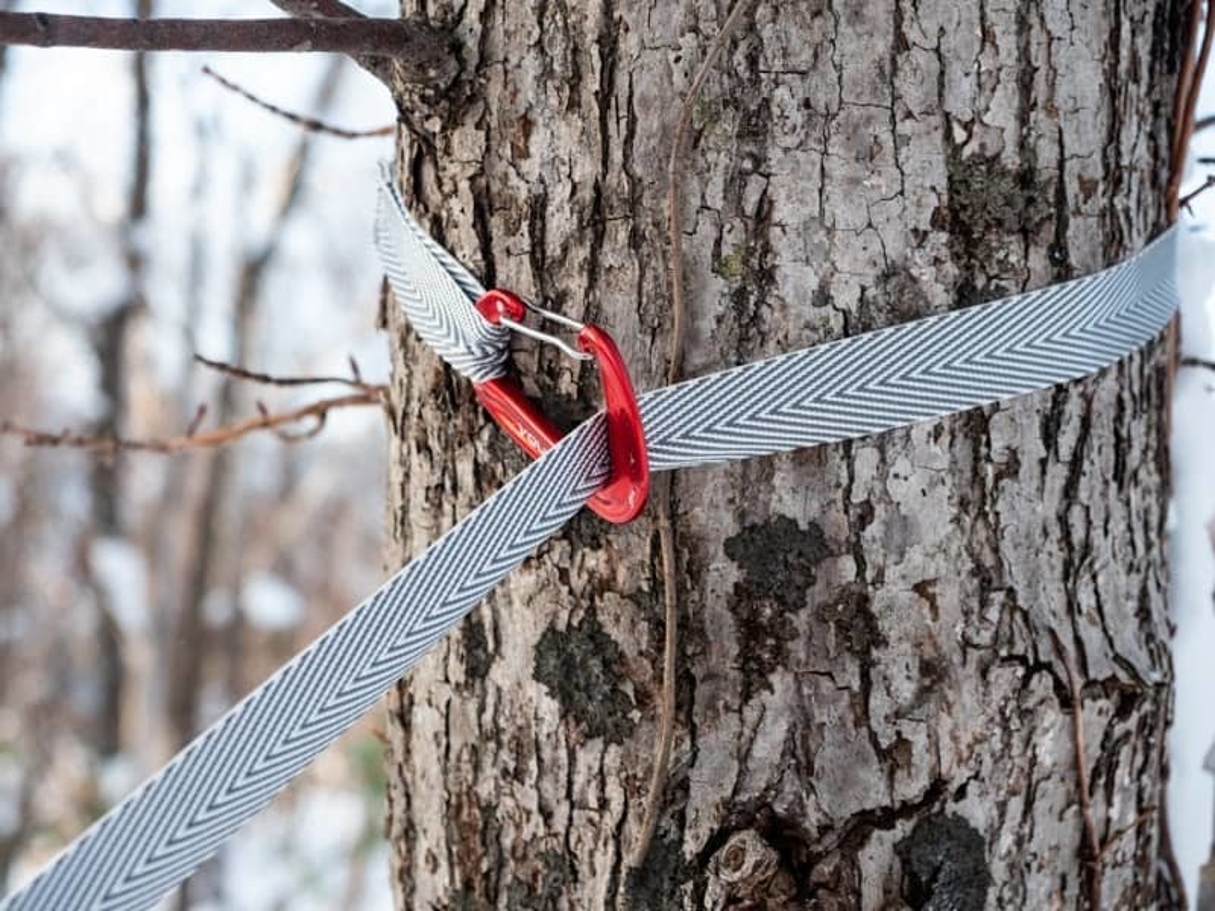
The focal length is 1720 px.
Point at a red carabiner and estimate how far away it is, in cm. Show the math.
Position in the image: (549, 435)
Edge pixels: (482, 295), (643, 507)
Apparent size = sqrt((643 - 482)**2 + (507 - 295)**2) = 266 px
Physical size ~ 8.3 cm
Distance = focal length * physical size / apparent size = 1720 * 8.3 / 266 = 53.7 cm
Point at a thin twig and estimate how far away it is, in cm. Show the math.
Position in the image: (299, 117)
Edge pixels: (202, 72), (389, 135)
Apparent size = sqrt((389 - 202)**2 + (135 - 72)**2) = 197 px
Physical size ~ 8.3 cm
Distance = focal length * physical size / apparent size = 1720 * 8.3 / 197 = 72.5 cm
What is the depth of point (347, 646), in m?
0.501
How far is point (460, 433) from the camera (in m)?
0.574
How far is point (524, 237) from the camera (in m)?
0.550
